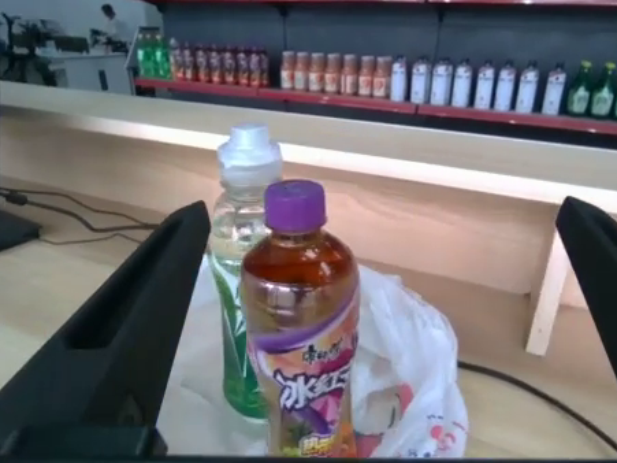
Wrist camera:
**From where the camera stands, is pixel (x=184, y=54) or pixel (x=422, y=284) closer?**
Pixel (x=422, y=284)

**Estimate depth: pixel (x=301, y=200).**
17.9 cm

**does pixel (x=309, y=349) sit closer to the lens than pixel (x=168, y=74) does
Reply YES or NO.**
YES

**Compute the norm of the vector from pixel (x=111, y=225) to pixel (x=301, y=200).**
57.7 cm

**Pixel (x=439, y=384) closer than pixel (x=111, y=225)? Reply YES or NO.**
YES

